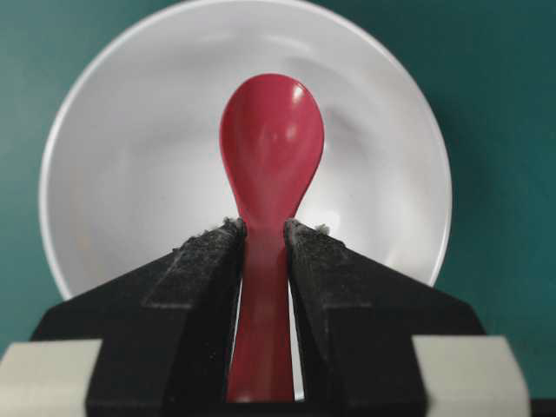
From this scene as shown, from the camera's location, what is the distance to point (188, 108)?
0.26 metres

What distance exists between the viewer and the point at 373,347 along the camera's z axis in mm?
77

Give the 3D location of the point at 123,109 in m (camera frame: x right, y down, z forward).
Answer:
(-0.064, -0.045, 0.240)

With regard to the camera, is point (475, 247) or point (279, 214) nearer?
point (279, 214)

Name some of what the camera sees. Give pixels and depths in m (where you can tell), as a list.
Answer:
- bowl (104,174): 0.241 m
- spoon (272,139)

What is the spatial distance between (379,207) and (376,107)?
0.04 m

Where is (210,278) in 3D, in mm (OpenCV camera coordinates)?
(-12, 11, 104)

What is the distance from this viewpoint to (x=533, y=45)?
0.27m

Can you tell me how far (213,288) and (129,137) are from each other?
0.16 metres

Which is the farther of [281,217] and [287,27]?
[287,27]

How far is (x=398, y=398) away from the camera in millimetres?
74

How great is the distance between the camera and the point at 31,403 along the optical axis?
0.218ft

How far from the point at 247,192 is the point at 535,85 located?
0.574ft

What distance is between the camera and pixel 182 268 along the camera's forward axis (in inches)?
4.34

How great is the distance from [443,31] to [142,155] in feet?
0.51

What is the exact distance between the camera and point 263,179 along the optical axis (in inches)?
6.80

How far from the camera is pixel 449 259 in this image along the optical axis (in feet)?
0.88
